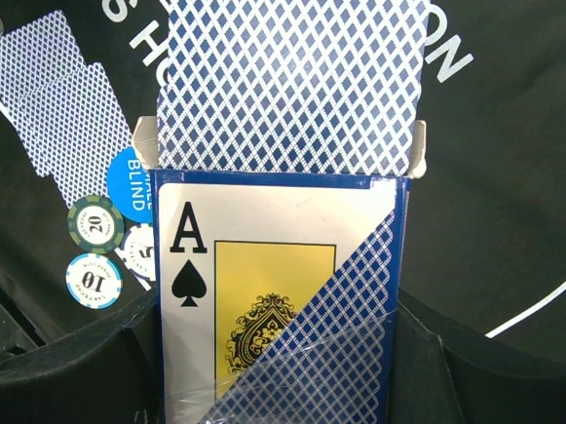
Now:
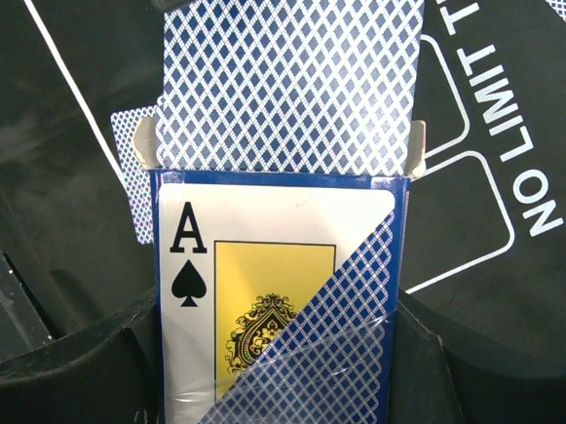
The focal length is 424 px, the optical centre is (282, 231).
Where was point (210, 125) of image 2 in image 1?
moved
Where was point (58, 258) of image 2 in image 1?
out of view
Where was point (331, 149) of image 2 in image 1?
moved
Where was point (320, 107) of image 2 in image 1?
moved
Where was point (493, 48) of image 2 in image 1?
out of view
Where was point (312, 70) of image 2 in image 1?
moved
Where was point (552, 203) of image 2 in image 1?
[456, 40]
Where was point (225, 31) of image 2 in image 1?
moved
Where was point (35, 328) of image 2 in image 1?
out of view
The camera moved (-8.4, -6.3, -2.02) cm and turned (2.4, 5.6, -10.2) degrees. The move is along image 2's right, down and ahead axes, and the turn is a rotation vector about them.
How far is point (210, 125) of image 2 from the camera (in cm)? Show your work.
In image 1: it moved, so can't triangulate
Depth by eye ≈ 10.6 cm
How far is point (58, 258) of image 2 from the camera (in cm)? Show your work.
In image 1: out of view, so can't triangulate
Depth by eye ≈ 29.0 cm
